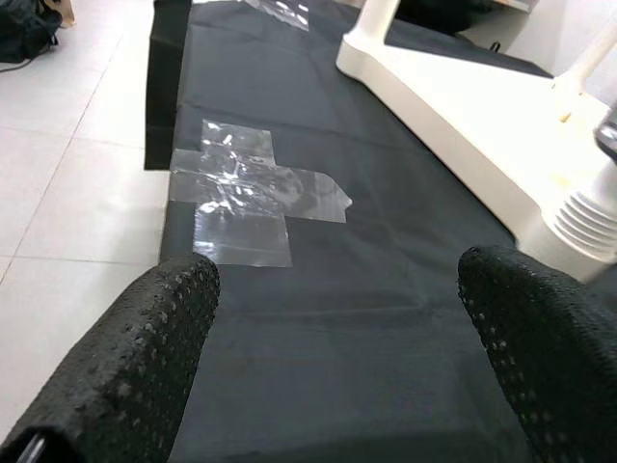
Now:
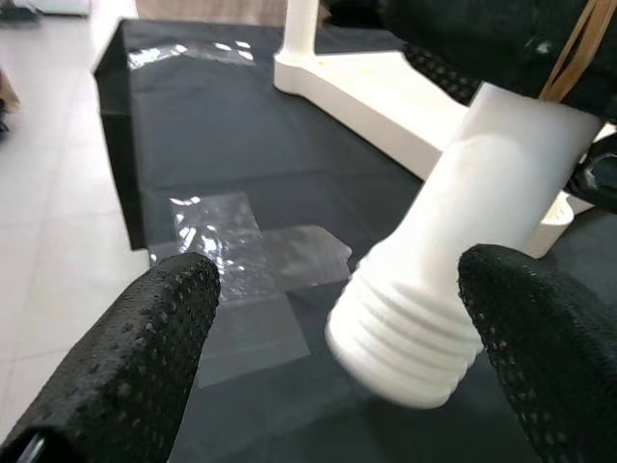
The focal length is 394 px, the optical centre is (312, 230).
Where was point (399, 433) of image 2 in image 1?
[350, 343]
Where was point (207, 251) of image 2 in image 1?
[224, 166]
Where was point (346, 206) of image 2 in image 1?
[358, 167]
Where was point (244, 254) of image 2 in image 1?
[256, 178]
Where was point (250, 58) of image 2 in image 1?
[304, 23]
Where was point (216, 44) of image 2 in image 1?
[277, 2]
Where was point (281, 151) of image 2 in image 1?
[312, 108]
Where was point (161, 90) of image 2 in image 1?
[217, 28]
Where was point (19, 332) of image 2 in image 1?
[25, 231]
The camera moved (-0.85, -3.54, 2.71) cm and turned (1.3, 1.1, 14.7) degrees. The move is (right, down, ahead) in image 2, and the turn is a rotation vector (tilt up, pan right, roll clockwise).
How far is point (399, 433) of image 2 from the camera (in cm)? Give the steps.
In image 1: (350, 343)
Lens distortion: small
With the camera's turn undone = (350, 343) rotated by (-1.3, -1.1, -14.7) degrees = (371, 340)
Disparity in y = 340 − 433 = -93 px
Pixels from centre = 340 − 230 = 110 px
Depth = (focal length × move down − pixels from centre × move ahead) / disparity = (394 × (-3.54) − 110 × 2.71) / (-93) = (-1394.76 − 298.1) / (-93) = -1692.86 / (-93) = 18.2 cm
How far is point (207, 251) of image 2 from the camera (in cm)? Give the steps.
In image 1: (224, 166)
Lens distortion: small
With the camera's turn undone = (224, 166) rotated by (-1.3, -1.1, -14.7) degrees = (204, 200)
Disparity in y = 200 − 251 = -51 px
Pixels from centre = 200 − 230 = -30 px
Depth = (focal length × move down − pixels from centre × move ahead) / disparity = (394 × (-3.54) − (-30) × 2.71) / (-51) = (-1394.76 − (-81.3)) / (-51) = -1313.46 / (-51) = 25.8 cm
